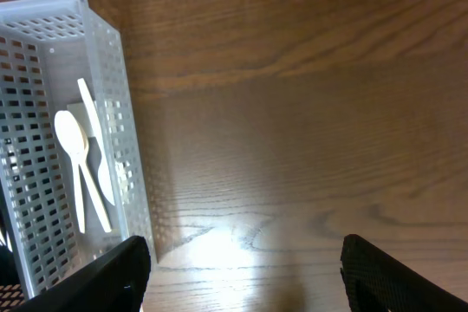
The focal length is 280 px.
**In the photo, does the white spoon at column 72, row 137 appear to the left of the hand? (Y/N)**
Y

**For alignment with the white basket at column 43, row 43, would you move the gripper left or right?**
left

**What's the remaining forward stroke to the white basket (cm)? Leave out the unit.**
29.8

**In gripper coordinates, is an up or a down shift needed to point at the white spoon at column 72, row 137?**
down

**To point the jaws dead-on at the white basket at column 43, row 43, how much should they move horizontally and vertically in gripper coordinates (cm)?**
24.6 left / 5.3 up

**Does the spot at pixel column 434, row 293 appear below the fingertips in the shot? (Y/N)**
Y

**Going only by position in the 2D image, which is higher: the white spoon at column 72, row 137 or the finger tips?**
the white spoon at column 72, row 137

